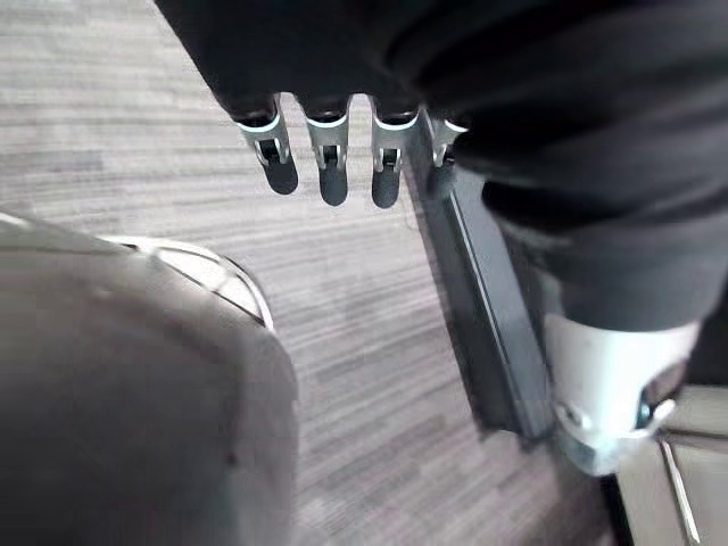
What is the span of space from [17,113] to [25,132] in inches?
1.22

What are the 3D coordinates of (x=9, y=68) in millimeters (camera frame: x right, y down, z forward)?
(-531, -312, 487)

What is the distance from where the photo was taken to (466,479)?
72.0 centimetres

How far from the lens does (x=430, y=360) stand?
74.1cm

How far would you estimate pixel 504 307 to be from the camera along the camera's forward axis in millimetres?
682

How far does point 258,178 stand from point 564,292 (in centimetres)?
64.9

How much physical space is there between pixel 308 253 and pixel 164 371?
1.693 feet

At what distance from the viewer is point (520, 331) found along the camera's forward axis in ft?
2.257

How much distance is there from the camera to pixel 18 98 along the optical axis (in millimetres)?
488

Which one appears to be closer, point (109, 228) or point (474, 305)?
point (109, 228)

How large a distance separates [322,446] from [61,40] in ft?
2.536

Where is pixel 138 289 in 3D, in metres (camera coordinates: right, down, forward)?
(-0.137, 0.004, 0.200)

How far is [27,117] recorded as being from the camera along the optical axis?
489mm

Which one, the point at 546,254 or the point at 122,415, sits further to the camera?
the point at 122,415

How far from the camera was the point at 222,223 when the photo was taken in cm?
59.2

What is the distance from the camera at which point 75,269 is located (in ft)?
0.586

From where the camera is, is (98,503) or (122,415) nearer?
(98,503)

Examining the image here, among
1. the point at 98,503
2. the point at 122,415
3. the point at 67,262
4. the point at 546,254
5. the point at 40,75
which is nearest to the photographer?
the point at 546,254

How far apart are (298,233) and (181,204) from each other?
196 millimetres

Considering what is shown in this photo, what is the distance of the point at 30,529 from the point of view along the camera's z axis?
0.085 meters

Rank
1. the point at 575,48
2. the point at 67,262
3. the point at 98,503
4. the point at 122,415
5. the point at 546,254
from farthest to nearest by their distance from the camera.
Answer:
the point at 67,262
the point at 122,415
the point at 98,503
the point at 546,254
the point at 575,48

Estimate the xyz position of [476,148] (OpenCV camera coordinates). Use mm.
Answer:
(20, -26, 67)

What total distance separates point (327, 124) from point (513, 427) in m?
0.702
